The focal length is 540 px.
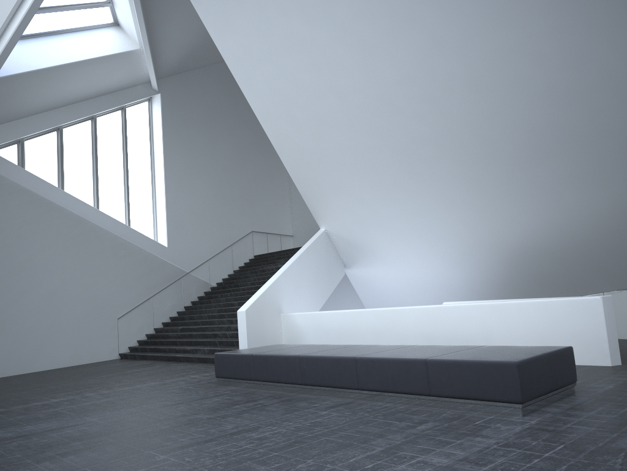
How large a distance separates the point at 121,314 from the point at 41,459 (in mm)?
12816

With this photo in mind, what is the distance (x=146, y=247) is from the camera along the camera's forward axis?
19.0 metres

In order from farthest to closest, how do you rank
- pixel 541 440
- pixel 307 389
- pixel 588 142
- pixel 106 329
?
pixel 106 329 > pixel 588 142 > pixel 307 389 > pixel 541 440

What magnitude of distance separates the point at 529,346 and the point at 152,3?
1411 centimetres

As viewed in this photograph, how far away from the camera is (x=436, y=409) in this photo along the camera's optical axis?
632 cm

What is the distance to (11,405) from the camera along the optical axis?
9.25 meters

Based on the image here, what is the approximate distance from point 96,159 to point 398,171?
1069 centimetres

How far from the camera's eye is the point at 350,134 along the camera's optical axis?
43.0ft

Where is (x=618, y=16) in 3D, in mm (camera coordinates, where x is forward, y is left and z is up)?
(7482, -4198, 3016)

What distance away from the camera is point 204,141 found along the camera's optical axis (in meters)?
22.4

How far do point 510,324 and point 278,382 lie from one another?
169 inches

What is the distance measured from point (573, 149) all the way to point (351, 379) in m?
5.92

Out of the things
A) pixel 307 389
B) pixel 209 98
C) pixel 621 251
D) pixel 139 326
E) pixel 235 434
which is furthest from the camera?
pixel 209 98

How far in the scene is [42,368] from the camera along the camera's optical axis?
15216 mm

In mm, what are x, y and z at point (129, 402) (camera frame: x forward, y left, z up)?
(8613, 2919, -2637)

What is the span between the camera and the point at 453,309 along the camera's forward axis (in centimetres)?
1057

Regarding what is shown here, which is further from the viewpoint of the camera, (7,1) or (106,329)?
(106,329)

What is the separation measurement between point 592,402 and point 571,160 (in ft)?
17.3

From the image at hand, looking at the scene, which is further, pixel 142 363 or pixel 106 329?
pixel 106 329

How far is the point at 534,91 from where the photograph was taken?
9.22m

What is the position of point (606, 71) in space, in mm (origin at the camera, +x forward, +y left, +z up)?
(8213, -4432, 2478)

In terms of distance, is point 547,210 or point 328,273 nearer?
point 547,210

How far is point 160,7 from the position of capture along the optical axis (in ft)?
53.4
